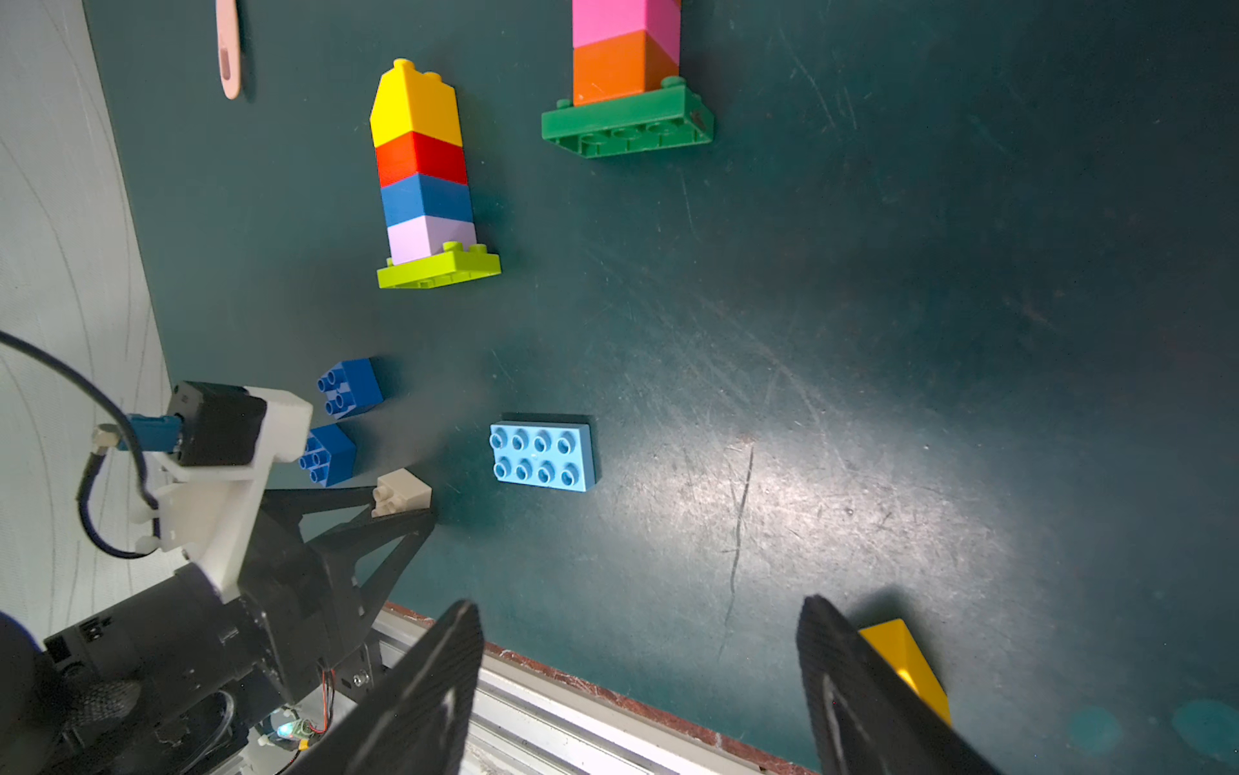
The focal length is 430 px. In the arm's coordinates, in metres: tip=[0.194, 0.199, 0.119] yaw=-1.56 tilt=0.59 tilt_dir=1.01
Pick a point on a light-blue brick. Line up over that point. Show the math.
Light-blue brick: at (543, 456)
Going straight down, the gripper lands at: (757, 469)
Error right in the picture ≈ -0.110 m
Error up in the picture ≈ -0.010 m, ignoring height (the point only appears above the landing spot because of the viewpoint)
Picture right, in the arm's axes = (cos(yaw), sin(yaw)) = (cos(-1.56), sin(-1.56)) = (0.011, -1.000)
Picture up, in the arm's axes = (-sin(yaw), cos(yaw)) = (1.000, 0.011)
Move = error right × picture right + error up × picture up = -0.110 × (0.011, -1.000) + (-0.010) × (1.000, 0.011) = (-0.011, 0.110) m
Target = tip + move = (0.194, 0.199) + (-0.011, 0.110) = (0.183, 0.309) m
Length of the move = √((-0.011)² + 0.110²) = 0.111 m
Lined up to begin with (within 0.02 m)? 0.111 ≥ 0.02, so no
